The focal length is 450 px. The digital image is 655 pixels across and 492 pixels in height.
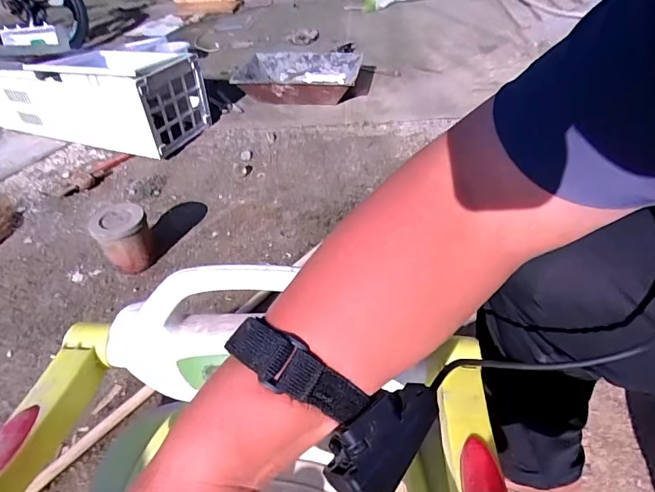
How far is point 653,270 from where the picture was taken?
0.336 metres

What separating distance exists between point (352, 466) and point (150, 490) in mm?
97

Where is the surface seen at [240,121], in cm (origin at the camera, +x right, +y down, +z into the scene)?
(-31.2, -44.6, 161.5)

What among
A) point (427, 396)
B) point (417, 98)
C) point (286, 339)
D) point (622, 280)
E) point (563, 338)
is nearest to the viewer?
point (286, 339)

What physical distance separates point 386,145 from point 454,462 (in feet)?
4.199

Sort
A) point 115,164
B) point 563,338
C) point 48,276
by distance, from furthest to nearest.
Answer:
1. point 115,164
2. point 48,276
3. point 563,338

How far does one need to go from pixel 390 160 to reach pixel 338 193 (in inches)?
9.43

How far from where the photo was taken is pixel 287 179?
1.362 meters

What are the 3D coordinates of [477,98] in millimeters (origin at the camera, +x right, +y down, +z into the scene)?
(596, -586, 1786)

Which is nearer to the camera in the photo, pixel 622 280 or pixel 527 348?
pixel 622 280

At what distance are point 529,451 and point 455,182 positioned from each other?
1.538ft

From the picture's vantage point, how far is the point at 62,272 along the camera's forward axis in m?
1.084

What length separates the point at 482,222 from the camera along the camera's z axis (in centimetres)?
22.8

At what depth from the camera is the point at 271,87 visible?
63.43 inches

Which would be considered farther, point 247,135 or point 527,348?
point 247,135

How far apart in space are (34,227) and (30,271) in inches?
7.33

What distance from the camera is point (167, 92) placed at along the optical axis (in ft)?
4.661

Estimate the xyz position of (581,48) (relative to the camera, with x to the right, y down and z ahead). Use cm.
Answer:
(11.5, -8.9, 20.4)

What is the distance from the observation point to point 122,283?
3.479 feet

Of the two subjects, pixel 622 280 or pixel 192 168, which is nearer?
pixel 622 280

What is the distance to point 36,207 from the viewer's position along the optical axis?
1297mm

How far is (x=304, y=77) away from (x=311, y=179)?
64.4 cm

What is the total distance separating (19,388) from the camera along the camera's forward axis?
2.801 ft
